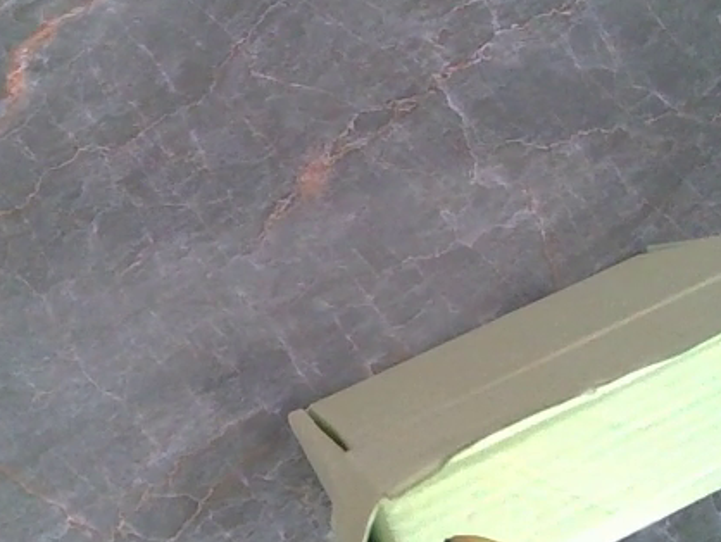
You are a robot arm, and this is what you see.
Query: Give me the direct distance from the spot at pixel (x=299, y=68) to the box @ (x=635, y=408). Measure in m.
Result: 0.177
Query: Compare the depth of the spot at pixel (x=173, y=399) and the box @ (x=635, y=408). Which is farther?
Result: spot at pixel (x=173, y=399)
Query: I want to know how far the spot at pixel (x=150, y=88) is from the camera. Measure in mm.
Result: 250
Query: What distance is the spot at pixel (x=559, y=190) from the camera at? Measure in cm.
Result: 26.8
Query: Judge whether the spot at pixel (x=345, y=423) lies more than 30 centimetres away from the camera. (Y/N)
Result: N.
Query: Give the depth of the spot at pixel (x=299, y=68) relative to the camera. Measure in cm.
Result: 26.0
